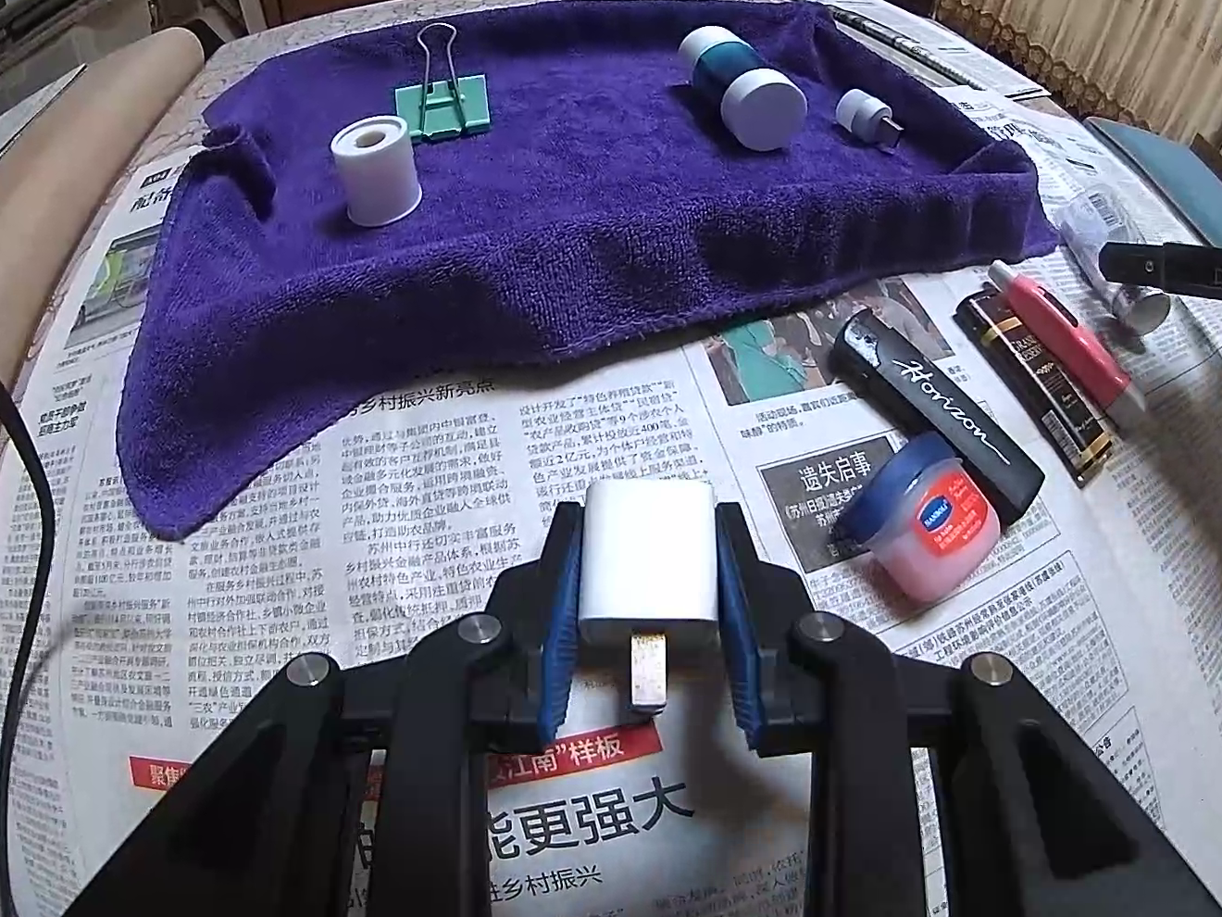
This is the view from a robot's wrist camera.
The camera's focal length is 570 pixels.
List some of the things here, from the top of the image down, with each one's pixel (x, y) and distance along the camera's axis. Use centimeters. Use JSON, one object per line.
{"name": "green binder clip", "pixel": [456, 106], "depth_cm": 21.8}
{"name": "blue white bottle", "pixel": [764, 109], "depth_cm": 21.7}
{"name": "white tape roll", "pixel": [373, 157], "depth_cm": 16.4}
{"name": "purple towel", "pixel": [601, 205], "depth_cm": 19.8}
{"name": "clear plastic bottle", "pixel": [922, 517], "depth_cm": 11.8}

